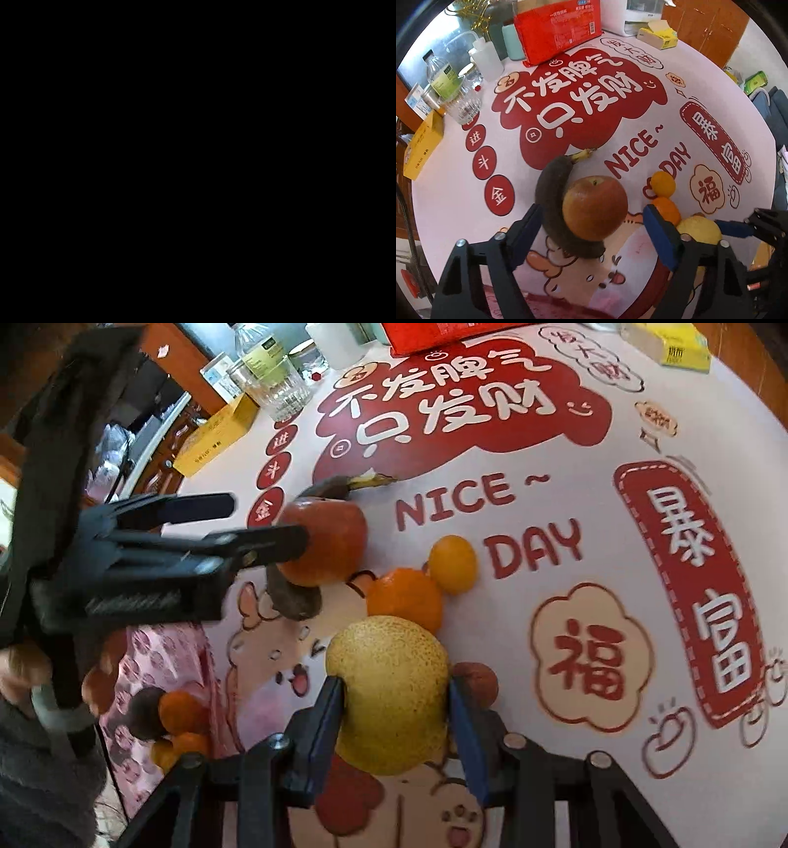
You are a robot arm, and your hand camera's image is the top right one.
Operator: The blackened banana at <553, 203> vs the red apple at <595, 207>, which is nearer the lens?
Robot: the red apple
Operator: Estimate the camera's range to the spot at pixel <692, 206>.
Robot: ~184 millimetres
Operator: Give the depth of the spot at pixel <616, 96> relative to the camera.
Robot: ~252 millimetres
